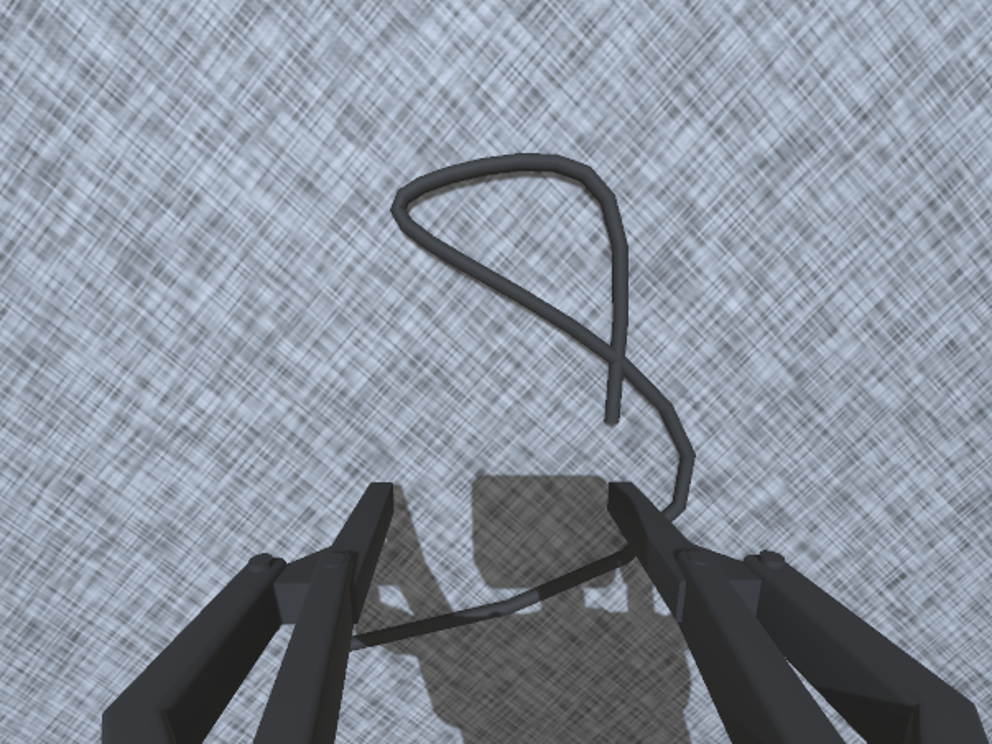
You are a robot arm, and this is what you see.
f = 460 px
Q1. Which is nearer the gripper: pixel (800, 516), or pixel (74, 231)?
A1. Pixel (800, 516) is nearest.

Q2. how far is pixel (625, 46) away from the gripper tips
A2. 13.1 cm in a straight line.

